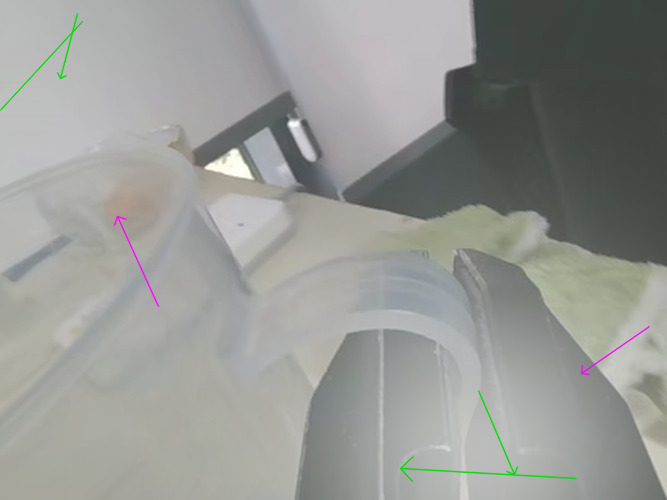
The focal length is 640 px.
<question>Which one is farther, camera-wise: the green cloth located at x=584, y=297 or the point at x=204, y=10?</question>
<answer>The point at x=204, y=10.</answer>
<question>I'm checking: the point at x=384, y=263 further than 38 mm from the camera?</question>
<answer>Yep.</answer>
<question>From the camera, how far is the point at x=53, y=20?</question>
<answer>About 812 mm.</answer>
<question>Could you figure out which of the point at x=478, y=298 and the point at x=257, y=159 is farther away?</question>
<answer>The point at x=257, y=159.</answer>
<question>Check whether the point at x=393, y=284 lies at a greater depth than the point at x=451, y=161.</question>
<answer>Nope.</answer>
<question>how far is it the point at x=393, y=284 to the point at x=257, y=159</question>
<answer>About 915 mm.</answer>
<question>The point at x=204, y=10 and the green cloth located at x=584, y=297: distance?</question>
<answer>About 783 mm.</answer>
